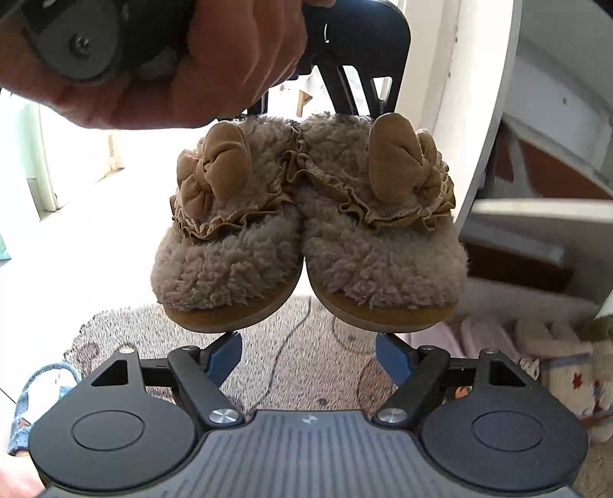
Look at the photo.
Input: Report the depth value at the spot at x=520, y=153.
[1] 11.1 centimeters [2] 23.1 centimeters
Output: 2
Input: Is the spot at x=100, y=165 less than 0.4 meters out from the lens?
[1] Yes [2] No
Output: 2
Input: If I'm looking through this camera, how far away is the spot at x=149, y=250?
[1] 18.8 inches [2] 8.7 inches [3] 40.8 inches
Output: 1
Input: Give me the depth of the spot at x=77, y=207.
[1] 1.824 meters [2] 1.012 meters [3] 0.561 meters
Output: 3
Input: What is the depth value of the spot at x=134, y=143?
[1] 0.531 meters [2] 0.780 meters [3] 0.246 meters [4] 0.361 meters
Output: 2
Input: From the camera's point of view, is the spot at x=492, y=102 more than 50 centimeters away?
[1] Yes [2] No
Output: 2
